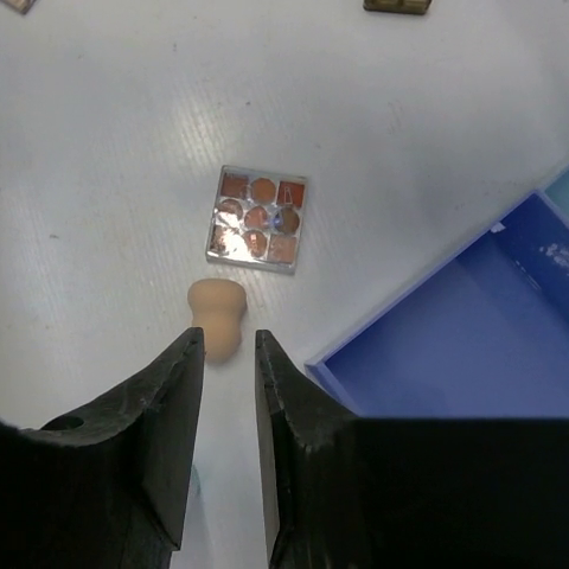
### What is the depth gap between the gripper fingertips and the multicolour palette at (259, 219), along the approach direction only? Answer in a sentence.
Projected onto the approach axis, the distance from the fingertips to the multicolour palette at (259, 219) comes to 17.3 centimetres.

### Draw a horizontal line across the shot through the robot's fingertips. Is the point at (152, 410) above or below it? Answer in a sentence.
In the shot, the point at (152, 410) is below the robot's fingertips.

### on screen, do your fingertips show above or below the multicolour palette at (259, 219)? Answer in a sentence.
In the camera image, the fingertips are below the multicolour palette at (259, 219).

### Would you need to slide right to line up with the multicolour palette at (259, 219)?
Yes.

